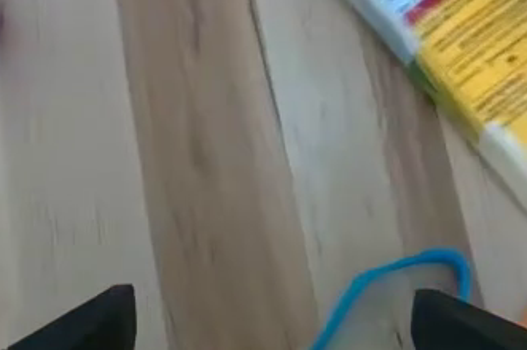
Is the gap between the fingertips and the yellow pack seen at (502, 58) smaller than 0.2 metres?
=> yes
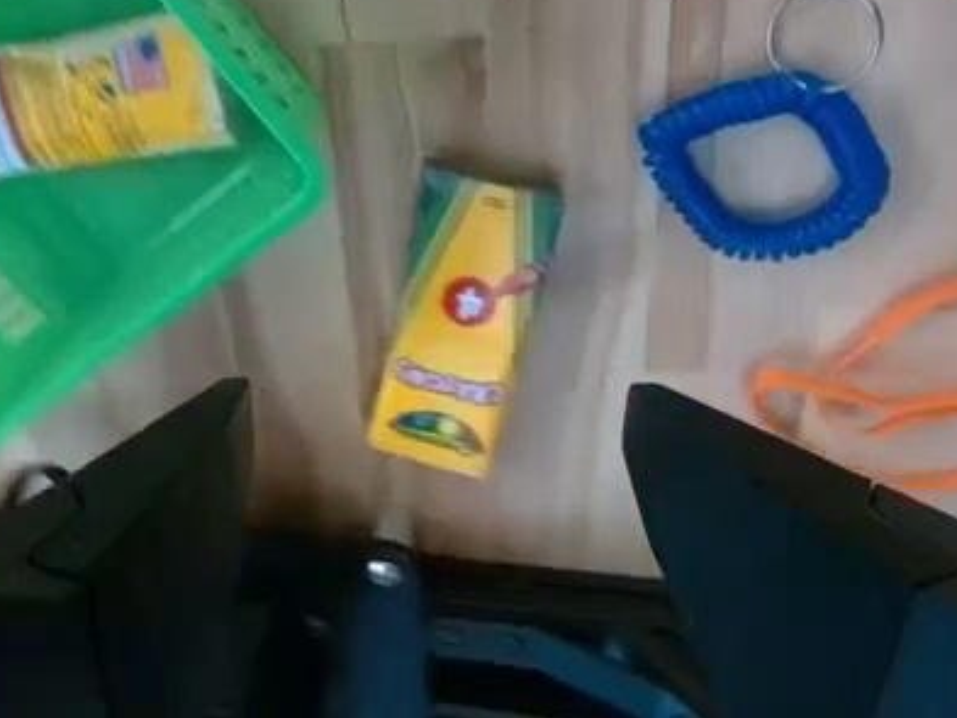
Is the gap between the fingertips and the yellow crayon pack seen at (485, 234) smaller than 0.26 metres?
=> yes
